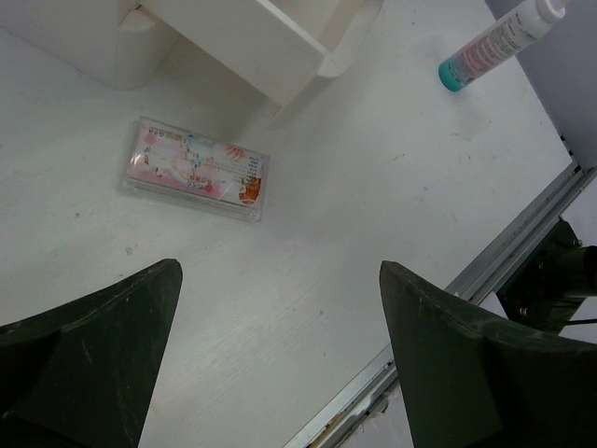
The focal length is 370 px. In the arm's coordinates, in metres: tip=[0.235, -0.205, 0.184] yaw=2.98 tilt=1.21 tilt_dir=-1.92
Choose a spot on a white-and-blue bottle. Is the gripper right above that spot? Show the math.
White-and-blue bottle: at (499, 42)
Where the gripper would land: (192, 300)
Gap right in the image ≈ 0.303 m
Gap up in the image ≈ 0.299 m
Image right, in the arm's axes = (cos(yaw), sin(yaw)) = (cos(2.98), sin(2.98)) = (-0.987, 0.161)
Image up, in the arm's axes = (-sin(yaw), cos(yaw)) = (-0.161, -0.987)
Move = gap right × image right + gap up × image up = 0.303 × (-0.987, 0.161) + 0.299 × (-0.161, -0.987) = (-0.347, -0.246) m
Target = tip + move = (0.235, -0.205) + (-0.347, -0.246) = (-0.112, -0.451) m
Distance to move = √((-0.347)² + (-0.246)²) = 0.425 m
Lined up (within 0.02 m)? 0.425 ≥ 0.02, so no
